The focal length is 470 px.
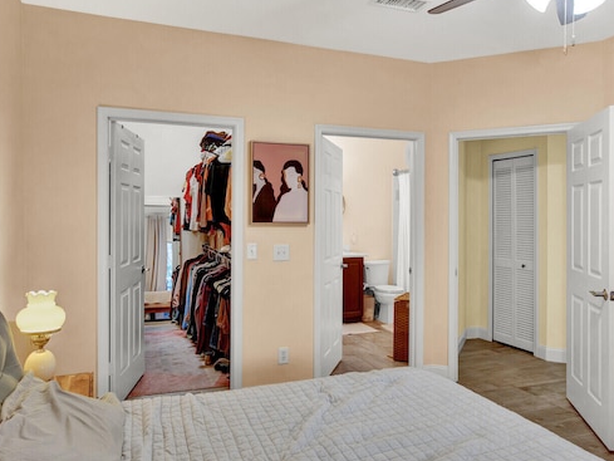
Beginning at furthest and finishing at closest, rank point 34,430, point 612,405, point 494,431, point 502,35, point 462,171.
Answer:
point 462,171, point 502,35, point 612,405, point 494,431, point 34,430

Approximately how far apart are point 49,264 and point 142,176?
4.01ft

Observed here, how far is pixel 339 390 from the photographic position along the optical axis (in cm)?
206

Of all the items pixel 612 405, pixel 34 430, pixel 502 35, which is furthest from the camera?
pixel 502 35

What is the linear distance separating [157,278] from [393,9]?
4913 mm

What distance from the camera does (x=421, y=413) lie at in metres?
1.83

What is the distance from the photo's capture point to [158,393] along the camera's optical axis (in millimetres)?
3567

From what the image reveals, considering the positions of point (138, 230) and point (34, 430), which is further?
point (138, 230)

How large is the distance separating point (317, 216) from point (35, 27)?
7.21ft

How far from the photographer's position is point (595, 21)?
3.10 m

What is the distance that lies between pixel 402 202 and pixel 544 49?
2961 mm

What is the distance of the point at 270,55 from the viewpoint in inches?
135

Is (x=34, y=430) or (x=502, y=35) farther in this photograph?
(x=502, y=35)

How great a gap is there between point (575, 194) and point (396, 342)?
206cm

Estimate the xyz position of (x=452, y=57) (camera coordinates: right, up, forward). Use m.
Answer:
(1.16, 1.38, 3.74)

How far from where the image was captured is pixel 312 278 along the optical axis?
3.55m

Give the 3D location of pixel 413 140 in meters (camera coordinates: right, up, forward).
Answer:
(0.88, 0.74, 3.84)

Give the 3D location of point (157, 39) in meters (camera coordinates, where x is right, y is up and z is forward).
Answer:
(-1.00, 1.28, 3.17)

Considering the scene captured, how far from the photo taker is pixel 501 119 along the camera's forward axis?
12.2 ft

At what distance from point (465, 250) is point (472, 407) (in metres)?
3.71

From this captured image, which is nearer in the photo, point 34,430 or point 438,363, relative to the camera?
point 34,430

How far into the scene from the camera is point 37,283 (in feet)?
9.68
